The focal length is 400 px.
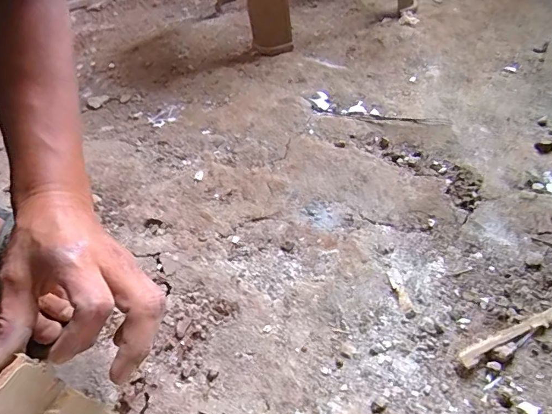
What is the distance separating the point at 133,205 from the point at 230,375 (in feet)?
0.853

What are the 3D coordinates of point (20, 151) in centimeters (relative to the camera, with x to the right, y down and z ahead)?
(-20.4, -4.5, 34.0)

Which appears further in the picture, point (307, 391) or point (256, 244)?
point (256, 244)

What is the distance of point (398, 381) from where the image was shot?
0.343 m

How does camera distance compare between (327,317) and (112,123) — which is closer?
(327,317)

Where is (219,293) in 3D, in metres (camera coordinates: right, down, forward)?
(-0.058, 0.089, 0.419)

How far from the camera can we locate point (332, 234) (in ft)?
1.501

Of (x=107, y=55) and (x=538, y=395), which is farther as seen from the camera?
(x=107, y=55)

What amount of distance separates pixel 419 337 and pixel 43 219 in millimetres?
333

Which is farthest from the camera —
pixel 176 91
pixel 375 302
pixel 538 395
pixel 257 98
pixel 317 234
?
pixel 176 91

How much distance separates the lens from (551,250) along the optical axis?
404mm

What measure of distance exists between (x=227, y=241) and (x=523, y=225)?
1.106 ft

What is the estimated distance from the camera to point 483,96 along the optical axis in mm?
618

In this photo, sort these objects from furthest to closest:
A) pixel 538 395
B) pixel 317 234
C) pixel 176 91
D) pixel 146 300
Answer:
1. pixel 176 91
2. pixel 317 234
3. pixel 538 395
4. pixel 146 300

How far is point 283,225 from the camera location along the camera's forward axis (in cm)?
47.9

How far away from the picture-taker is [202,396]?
0.349 meters

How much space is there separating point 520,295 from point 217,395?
0.303 m

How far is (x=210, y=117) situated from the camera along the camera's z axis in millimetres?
659

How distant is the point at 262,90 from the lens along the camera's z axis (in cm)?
68.8

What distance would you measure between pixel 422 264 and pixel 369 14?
685mm

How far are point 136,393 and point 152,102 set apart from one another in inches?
20.08

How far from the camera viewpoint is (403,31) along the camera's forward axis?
0.780m

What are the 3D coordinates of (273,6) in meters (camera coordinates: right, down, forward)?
(-0.003, -0.369, 0.737)
